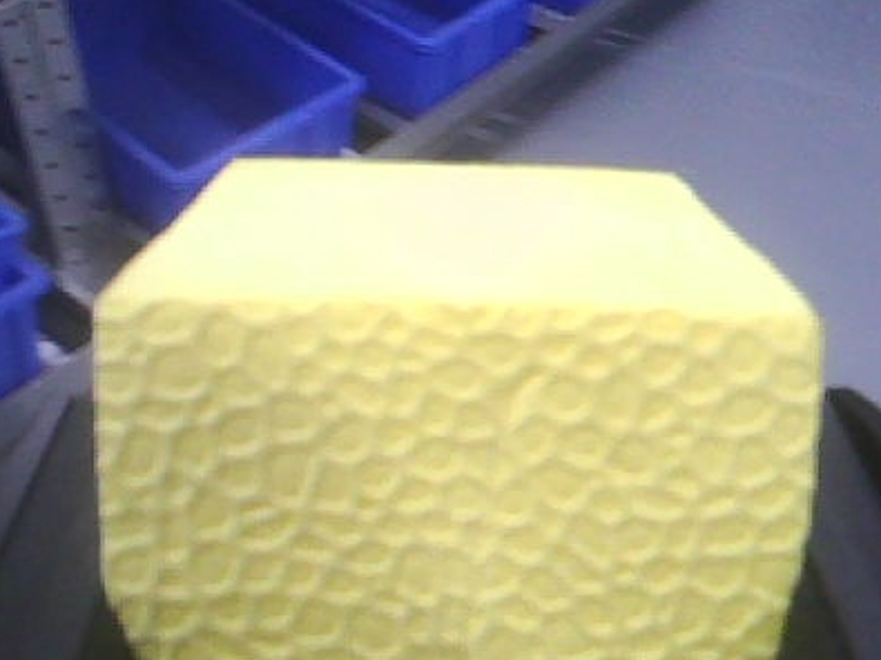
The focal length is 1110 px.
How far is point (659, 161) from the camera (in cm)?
202.1
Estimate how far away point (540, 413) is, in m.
0.08
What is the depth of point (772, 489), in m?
0.09
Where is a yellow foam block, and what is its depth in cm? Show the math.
Position in the image: (458, 438)
Endpoints: (99, 450), (812, 450)
Size in pixels = 812 − 99 = 713 px
Actual size ≈ 5.3 cm
Depth = focal length × actual size ÷ size in pixels = 1110 × 5.3 ÷ 713 = 8.3 cm
